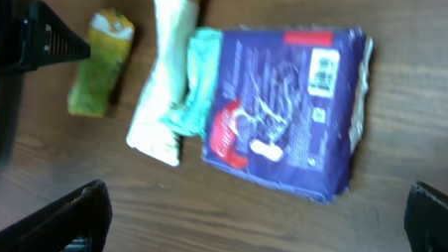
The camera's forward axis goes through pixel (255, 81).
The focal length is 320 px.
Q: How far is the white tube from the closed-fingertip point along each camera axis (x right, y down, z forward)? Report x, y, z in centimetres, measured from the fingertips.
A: -11.9, 3.1, 27.5
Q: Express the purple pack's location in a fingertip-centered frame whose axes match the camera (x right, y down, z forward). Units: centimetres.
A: 2.3, -0.4, 15.0
